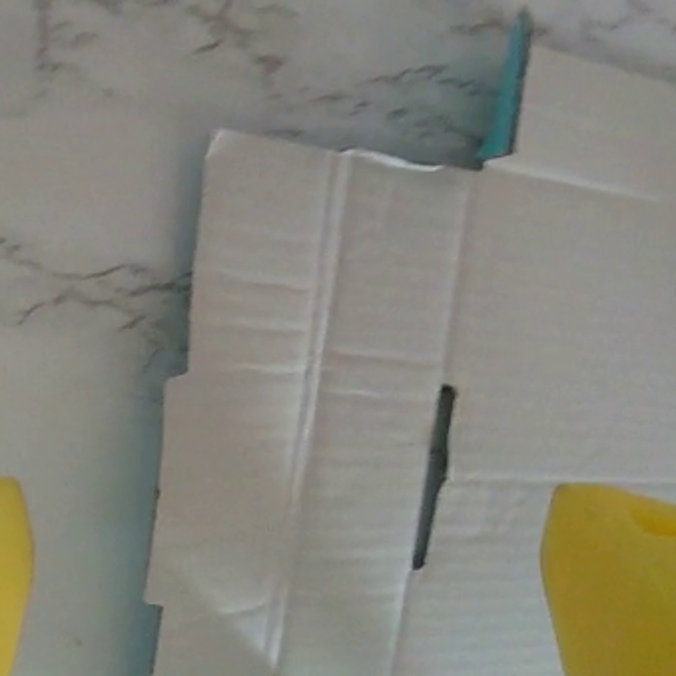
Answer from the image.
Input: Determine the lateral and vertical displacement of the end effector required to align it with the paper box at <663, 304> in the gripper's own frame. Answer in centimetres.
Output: right 8.9 centimetres, then down 2.5 centimetres
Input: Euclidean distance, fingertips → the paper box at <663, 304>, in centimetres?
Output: around 13.2 centimetres
